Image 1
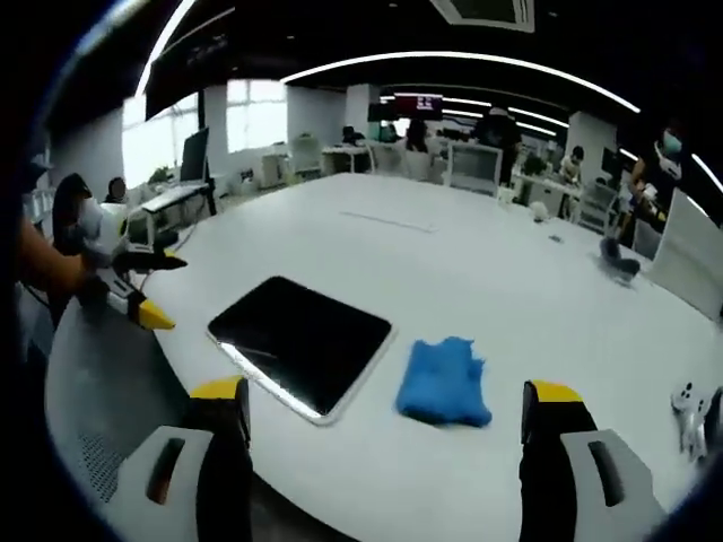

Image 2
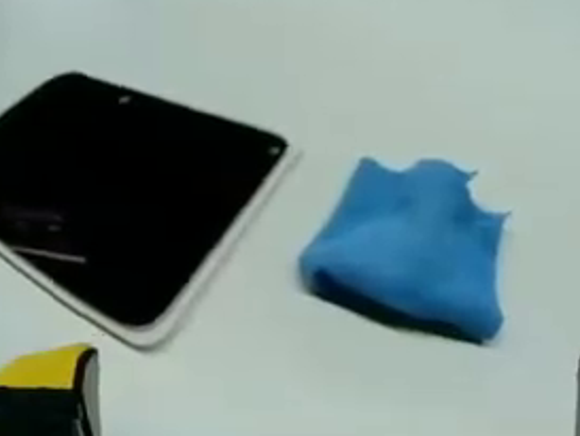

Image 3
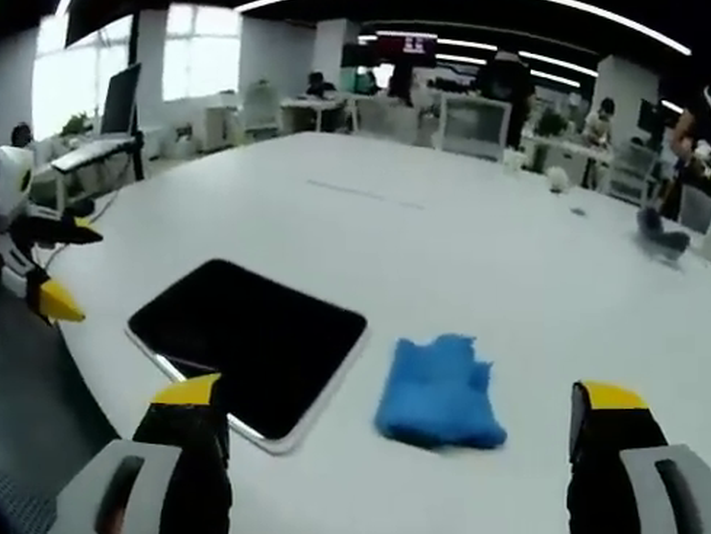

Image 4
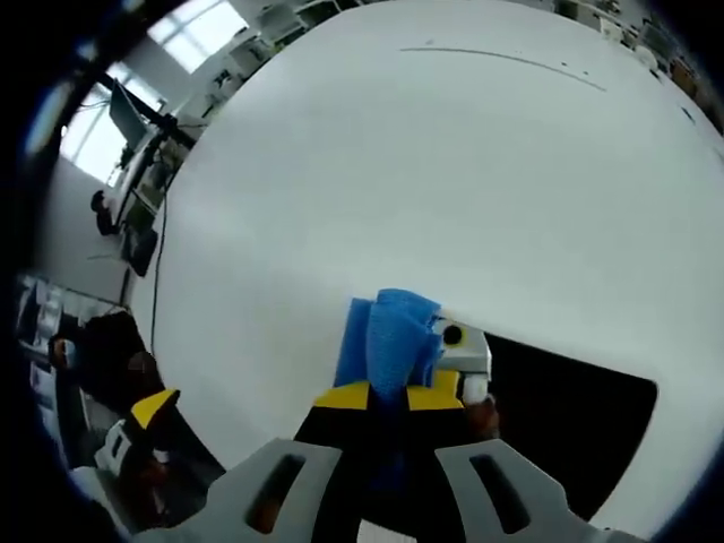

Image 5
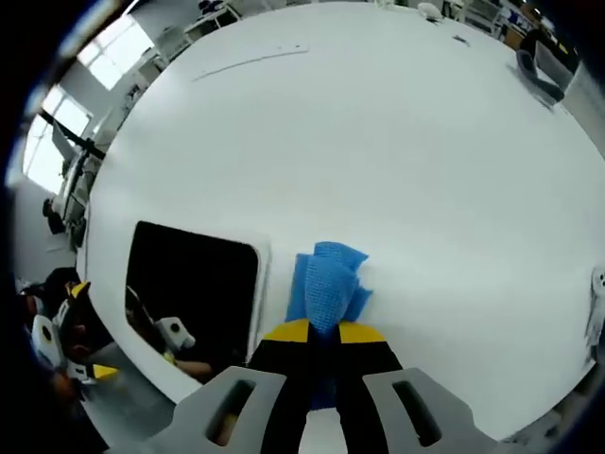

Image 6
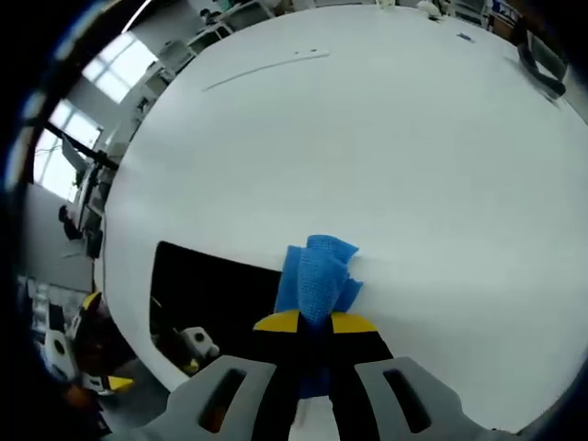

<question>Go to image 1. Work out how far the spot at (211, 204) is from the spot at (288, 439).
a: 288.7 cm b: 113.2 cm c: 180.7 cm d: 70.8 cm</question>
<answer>b</answer>
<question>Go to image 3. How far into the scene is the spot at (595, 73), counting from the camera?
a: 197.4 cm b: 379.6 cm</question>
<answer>b</answer>
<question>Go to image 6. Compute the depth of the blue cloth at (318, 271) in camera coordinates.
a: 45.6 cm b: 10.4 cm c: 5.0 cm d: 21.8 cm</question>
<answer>b</answer>
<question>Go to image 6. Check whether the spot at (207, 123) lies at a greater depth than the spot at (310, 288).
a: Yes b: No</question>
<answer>a</answer>
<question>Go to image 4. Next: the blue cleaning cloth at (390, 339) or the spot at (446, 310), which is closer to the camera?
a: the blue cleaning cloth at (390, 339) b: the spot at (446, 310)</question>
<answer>a</answer>
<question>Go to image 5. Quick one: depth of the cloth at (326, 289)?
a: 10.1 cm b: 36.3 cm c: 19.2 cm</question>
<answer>a</answer>
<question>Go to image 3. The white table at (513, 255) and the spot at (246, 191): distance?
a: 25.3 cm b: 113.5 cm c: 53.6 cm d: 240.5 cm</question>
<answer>c</answer>
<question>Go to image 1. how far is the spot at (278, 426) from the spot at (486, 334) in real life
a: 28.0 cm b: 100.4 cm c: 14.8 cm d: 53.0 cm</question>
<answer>a</answer>
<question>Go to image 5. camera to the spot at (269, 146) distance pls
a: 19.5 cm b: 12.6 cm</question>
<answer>a</answer>
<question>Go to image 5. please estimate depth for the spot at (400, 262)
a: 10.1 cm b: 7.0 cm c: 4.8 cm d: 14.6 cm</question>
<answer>d</answer>
